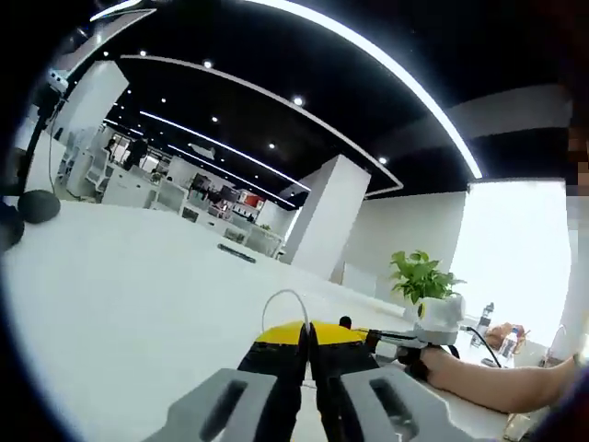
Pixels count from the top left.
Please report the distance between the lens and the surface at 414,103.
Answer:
1.54 m
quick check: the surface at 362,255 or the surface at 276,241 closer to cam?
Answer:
the surface at 276,241
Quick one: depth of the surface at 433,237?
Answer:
2.31 m
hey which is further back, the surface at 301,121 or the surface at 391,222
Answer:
the surface at 391,222
